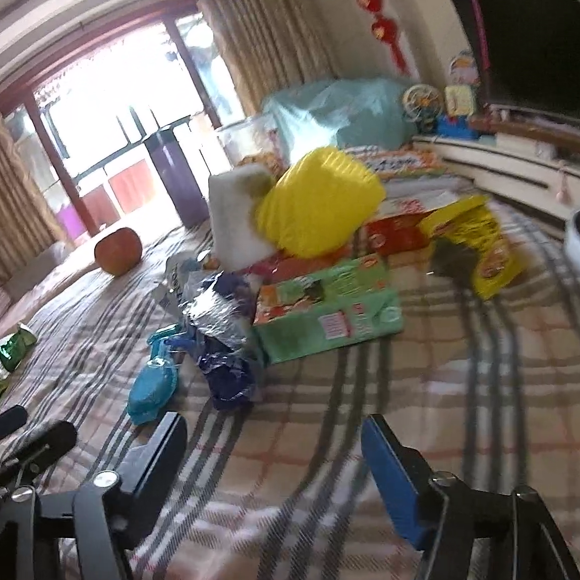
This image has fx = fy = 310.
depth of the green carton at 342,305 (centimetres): 17.3
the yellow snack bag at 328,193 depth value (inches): 7.3
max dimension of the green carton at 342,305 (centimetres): 8.5
